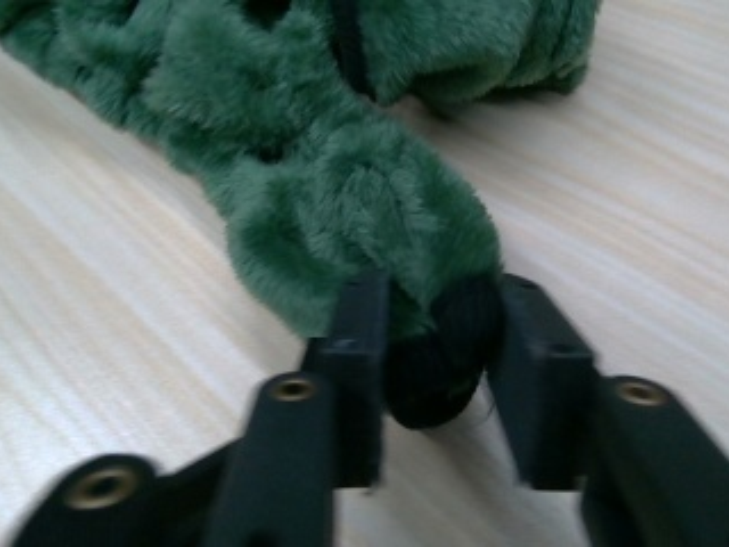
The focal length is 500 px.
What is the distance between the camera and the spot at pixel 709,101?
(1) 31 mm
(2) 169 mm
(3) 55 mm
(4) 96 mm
2
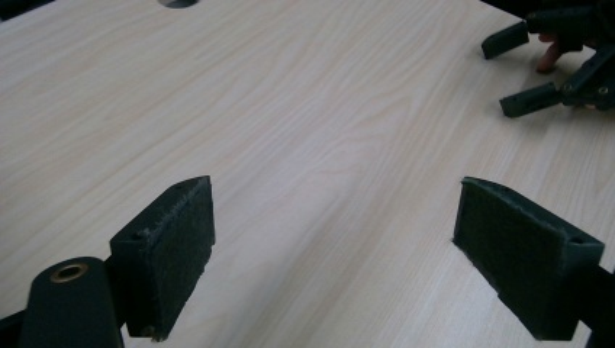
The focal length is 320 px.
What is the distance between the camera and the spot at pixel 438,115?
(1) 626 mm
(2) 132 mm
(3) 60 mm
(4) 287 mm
4
